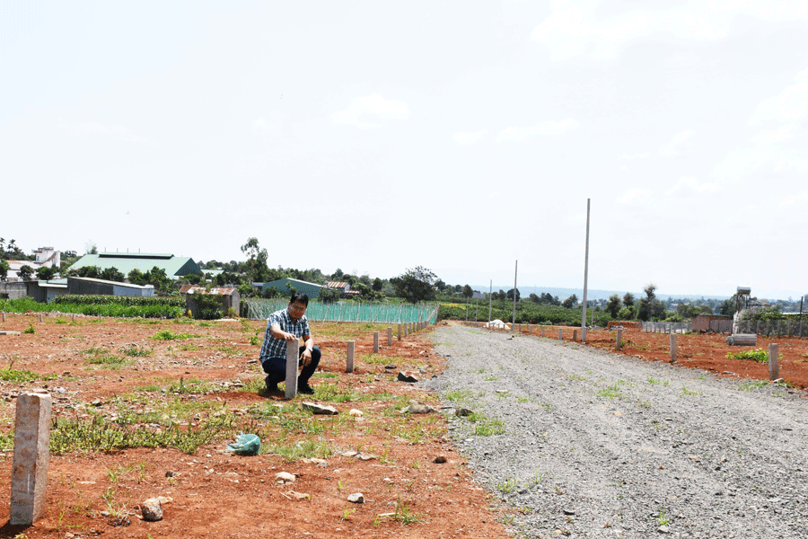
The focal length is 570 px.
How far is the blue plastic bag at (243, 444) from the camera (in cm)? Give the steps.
Edge pixels: (226, 444), (260, 444)
True size ~ 35.4 cm
Apparent size = 260 - 226 = 34 px
Depth = focal length * true size / apparent size = 570 * 35.4 / 34 = 593.5 cm
